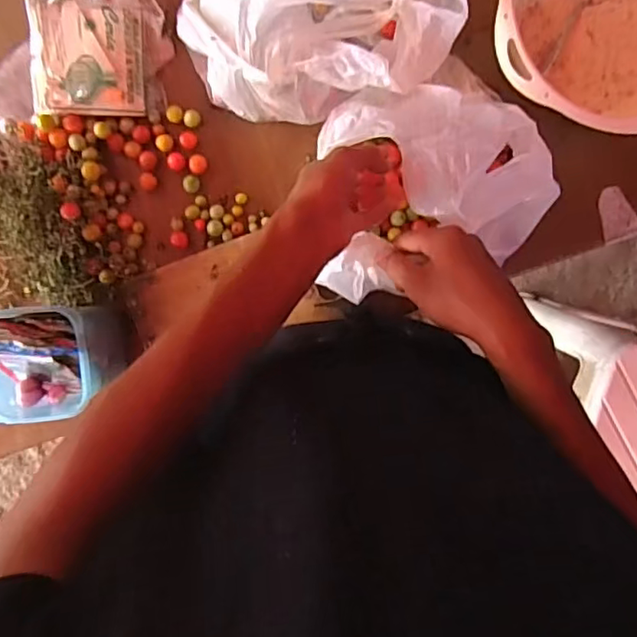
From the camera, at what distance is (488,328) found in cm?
38.5

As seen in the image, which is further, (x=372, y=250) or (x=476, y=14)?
(x=476, y=14)

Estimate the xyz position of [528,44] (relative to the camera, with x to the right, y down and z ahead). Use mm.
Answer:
(222, -291, 616)

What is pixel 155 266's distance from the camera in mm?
631

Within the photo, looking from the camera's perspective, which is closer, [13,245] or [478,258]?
[478,258]

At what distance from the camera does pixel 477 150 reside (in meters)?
0.44

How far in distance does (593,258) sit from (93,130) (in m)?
1.21

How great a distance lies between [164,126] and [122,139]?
0.153ft

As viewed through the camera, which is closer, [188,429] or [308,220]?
[188,429]

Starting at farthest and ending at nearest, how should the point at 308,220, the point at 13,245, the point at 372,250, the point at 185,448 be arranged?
the point at 13,245, the point at 372,250, the point at 308,220, the point at 185,448

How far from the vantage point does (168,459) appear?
327mm

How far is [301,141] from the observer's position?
2.028 ft

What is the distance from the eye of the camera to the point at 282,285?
39.1 cm

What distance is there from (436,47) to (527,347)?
1.042 ft

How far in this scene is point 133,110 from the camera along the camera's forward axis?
23.48 inches

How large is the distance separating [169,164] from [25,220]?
15.5cm

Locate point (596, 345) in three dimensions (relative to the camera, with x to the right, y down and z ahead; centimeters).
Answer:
(48.2, 4.6, 101.5)

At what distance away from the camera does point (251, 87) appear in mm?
535

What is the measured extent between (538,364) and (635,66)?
0.43 metres

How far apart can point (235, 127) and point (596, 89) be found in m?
0.39

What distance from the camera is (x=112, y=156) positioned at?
60.9 cm

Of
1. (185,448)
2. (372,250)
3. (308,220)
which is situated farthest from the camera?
(372,250)

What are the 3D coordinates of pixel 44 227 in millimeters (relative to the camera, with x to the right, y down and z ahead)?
(-279, -94, 578)
